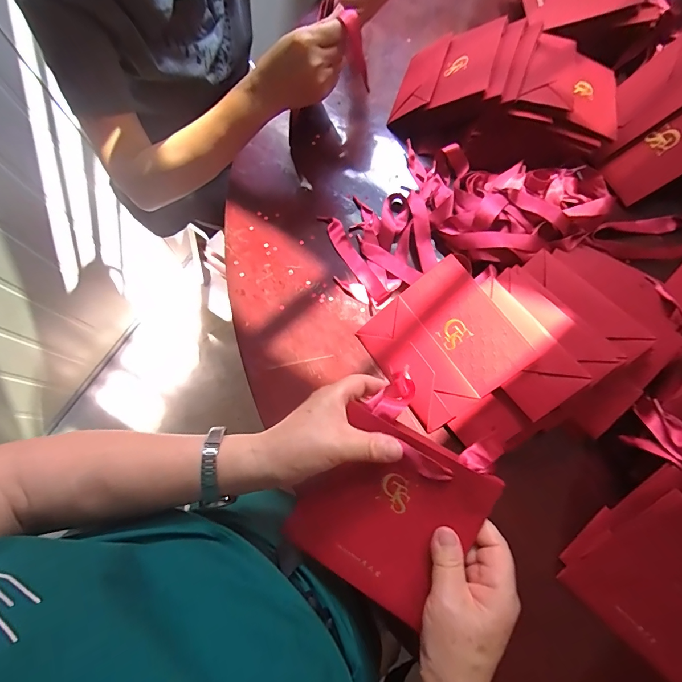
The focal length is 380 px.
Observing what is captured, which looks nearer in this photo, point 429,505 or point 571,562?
point 429,505

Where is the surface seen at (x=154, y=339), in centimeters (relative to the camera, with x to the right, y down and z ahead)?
(-70.6, -0.7, 141.8)

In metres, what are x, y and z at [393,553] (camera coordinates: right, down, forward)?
(0.043, 0.177, 0.324)

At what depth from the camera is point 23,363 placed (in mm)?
1038

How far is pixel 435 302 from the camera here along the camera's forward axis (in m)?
0.415

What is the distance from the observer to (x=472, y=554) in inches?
12.33

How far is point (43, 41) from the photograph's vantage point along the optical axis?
1.470 feet

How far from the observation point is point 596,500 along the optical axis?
1.322 ft

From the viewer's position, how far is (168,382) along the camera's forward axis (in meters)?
1.509

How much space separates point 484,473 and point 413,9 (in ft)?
2.529

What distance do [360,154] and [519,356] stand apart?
18.30 inches

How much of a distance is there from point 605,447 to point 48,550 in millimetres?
497

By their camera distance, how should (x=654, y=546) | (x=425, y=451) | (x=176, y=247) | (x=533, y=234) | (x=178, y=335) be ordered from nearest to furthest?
1. (x=425, y=451)
2. (x=654, y=546)
3. (x=533, y=234)
4. (x=176, y=247)
5. (x=178, y=335)

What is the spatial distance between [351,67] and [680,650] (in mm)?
763

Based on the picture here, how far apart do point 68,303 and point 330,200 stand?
1026 mm

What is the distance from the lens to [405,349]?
425 mm

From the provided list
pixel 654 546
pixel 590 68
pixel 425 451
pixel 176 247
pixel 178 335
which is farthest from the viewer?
pixel 178 335

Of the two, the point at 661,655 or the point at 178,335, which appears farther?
the point at 178,335

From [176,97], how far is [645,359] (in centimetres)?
72.7

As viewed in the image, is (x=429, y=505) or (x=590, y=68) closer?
(x=429, y=505)

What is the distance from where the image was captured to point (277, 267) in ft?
1.566

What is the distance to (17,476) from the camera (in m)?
0.269

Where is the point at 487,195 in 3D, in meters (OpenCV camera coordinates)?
(0.184, -0.182, 0.478)
